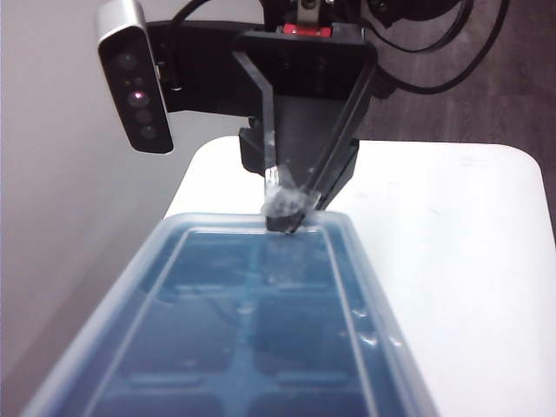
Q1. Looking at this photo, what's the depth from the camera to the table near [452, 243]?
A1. 41.2 centimeters.

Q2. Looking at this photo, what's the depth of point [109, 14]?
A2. 17.3 centimeters.

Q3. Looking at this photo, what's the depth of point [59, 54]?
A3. 72.4 centimeters.

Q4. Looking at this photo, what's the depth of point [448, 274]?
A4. 38.7 centimeters.

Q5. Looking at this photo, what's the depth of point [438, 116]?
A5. 172.4 centimeters.

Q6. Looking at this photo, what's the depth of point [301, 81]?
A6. 17.3 centimeters.

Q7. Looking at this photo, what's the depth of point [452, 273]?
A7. 38.8 centimeters.

